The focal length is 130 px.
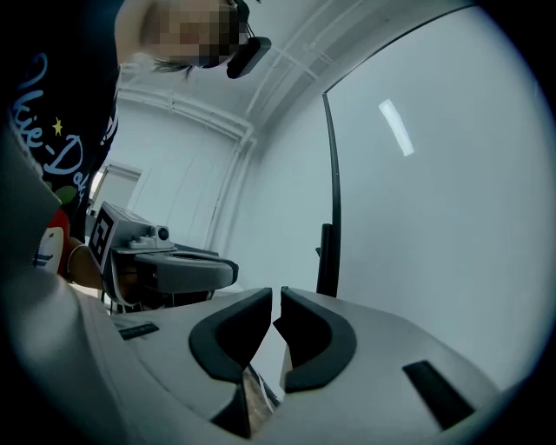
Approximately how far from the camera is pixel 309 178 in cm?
78.2

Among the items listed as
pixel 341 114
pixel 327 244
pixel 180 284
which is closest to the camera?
pixel 180 284

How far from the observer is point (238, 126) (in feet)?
4.81

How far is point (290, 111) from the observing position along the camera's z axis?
4.790 feet

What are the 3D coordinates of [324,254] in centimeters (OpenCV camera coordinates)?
(8.1, 5.8, 22.2)

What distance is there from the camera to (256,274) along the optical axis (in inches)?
39.91

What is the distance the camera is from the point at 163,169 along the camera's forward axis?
1.14 m

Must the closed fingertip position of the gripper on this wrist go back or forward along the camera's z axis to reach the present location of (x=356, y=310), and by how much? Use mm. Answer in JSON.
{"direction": "back", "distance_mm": 41}

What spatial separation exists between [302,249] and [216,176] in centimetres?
136.0

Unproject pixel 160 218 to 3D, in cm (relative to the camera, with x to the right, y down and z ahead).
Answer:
(-122.3, -3.1, 107.7)

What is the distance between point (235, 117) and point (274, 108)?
581 mm

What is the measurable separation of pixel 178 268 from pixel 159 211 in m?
1.53

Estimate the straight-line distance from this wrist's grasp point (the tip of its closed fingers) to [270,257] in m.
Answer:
0.84

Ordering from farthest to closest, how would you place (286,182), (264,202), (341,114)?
1. (264,202)
2. (286,182)
3. (341,114)

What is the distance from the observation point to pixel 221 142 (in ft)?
5.06

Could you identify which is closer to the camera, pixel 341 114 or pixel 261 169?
pixel 341 114

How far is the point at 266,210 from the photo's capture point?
1177 mm

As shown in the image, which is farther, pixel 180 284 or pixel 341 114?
pixel 341 114

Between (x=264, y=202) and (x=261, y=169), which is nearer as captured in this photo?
(x=264, y=202)

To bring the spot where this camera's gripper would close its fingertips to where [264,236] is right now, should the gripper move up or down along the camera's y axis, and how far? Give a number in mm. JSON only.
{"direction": "down", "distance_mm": 74}

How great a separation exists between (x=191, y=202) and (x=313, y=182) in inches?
50.06

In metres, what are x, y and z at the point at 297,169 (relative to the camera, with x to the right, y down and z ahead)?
(0.137, -0.382, 0.926)

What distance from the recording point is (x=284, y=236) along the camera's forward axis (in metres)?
0.85

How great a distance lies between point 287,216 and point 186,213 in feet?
3.61

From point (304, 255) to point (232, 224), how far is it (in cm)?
104.7

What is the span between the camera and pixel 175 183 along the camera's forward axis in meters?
1.20

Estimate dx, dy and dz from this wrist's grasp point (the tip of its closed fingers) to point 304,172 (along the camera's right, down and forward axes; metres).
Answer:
(0.179, -0.386, 0.741)
